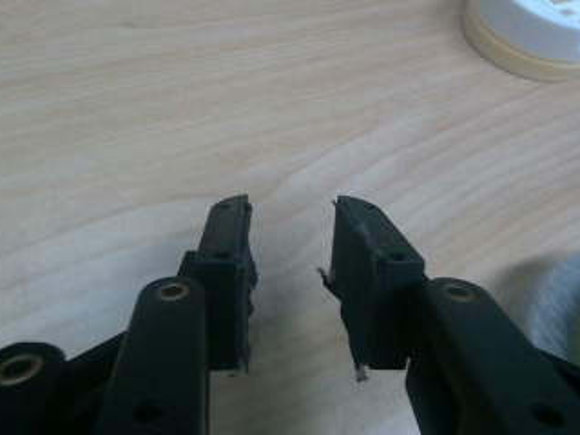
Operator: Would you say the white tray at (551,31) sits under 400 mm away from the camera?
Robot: Yes
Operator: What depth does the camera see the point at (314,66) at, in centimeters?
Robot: 18.1 cm
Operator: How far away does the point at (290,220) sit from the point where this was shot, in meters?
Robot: 0.140 m
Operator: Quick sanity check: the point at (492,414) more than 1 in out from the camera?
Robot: Yes
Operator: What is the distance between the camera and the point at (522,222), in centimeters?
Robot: 15.4 cm
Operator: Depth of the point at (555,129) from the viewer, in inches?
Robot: 7.1 in
